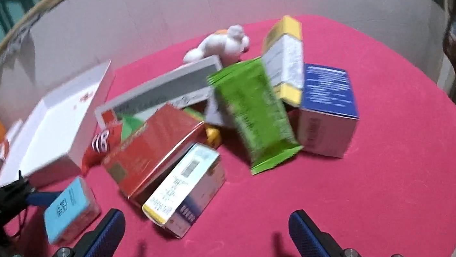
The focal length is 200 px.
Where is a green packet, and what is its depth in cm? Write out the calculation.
Pixel: (242, 85)
Edge pixels: (235, 124), (281, 102)
Apparent size = √((281 − 235)² + (124 − 102)²) = 51 px
Real size ≈ 4.2 cm
Depth = focal length × real size ÷ apparent size = 200 × 4.2 ÷ 51 = 16.5 cm
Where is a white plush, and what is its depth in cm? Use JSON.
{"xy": [228, 45], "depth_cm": 26.0}
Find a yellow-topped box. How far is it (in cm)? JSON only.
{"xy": [282, 51], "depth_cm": 16.4}
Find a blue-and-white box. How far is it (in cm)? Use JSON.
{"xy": [328, 117], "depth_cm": 12.9}
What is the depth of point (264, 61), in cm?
20.1
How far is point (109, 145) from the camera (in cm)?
19.2
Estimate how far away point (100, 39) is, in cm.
38.1
